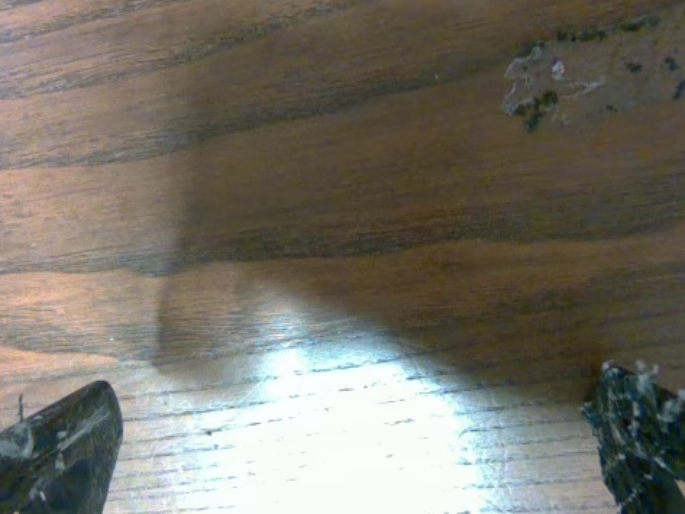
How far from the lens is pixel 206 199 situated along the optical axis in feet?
0.34

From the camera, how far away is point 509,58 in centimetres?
8.8

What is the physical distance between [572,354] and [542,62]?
0.06 m

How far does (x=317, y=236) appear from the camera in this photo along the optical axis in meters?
0.10

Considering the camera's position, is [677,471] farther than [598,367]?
No

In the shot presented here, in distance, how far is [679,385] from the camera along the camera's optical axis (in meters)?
0.10

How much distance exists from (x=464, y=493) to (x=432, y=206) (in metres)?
0.07

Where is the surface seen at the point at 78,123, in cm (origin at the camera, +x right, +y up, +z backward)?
(-5.9, 3.0, -10.4)

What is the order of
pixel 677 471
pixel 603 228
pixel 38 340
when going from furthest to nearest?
pixel 38 340 > pixel 603 228 > pixel 677 471

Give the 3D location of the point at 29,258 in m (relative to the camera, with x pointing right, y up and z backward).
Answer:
(-0.075, 0.000, -0.113)

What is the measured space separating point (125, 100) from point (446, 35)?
0.07 m

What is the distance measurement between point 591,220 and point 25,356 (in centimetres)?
13.6

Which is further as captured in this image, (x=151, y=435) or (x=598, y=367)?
(x=151, y=435)

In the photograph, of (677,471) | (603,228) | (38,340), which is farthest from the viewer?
(38,340)

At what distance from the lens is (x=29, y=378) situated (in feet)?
0.39

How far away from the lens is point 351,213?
0.322ft

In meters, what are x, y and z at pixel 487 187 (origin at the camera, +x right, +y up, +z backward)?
(0.029, 0.014, -0.093)

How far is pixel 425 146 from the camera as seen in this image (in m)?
0.09

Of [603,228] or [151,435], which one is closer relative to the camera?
[603,228]

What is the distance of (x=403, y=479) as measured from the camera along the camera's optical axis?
109 mm

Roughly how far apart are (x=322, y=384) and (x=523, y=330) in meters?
0.04

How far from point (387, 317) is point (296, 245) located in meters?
0.03

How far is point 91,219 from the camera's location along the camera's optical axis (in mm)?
108
